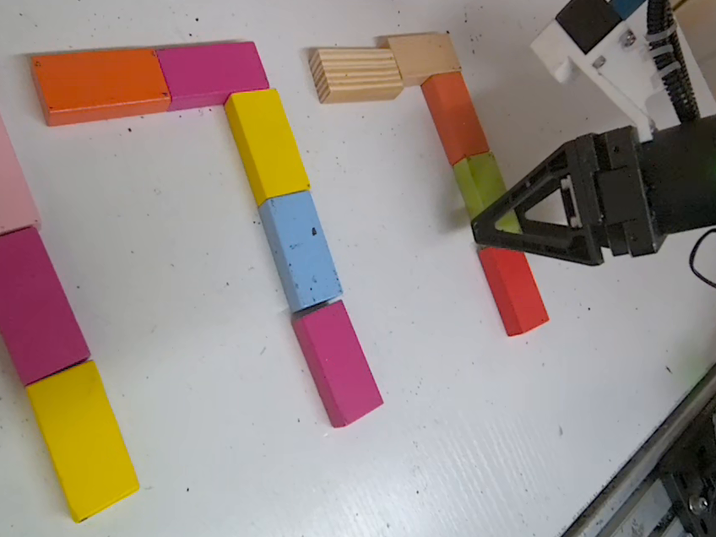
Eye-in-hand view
> Planning a pinch grasp: is the orange block @ (90, 84) narrower than the 81 millimetres finger gap? Reply YES or NO.
YES
> What's the distance from my viewpoint to the yellow block @ (79, 428) in mm?
241 millimetres
> Tell me how long the orange block @ (90, 84) is, end to end. Use mm.
60 millimetres
> Roughly how long would you say the yellow block @ (79, 428) is in mm?
57 millimetres
